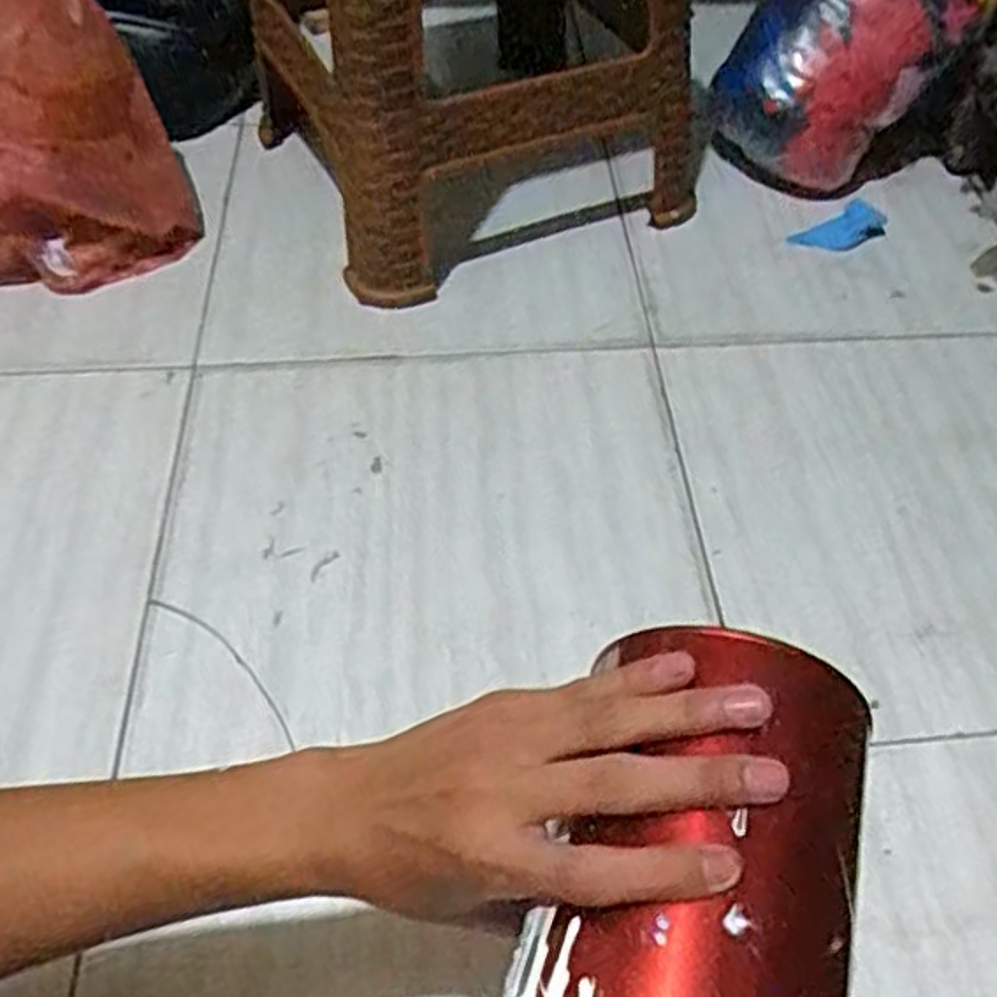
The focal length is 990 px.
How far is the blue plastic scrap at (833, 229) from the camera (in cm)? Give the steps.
Edge pixels: (793, 245), (876, 208)
Actual size: about 9.2 cm
Size in the image = sqrt((876 - 793)^2 + (245 - 208)^2) = 91 px
Distance from the camera = focal length * actual size / size in the image = 990 * 9.2 / 91 = 100.1 cm
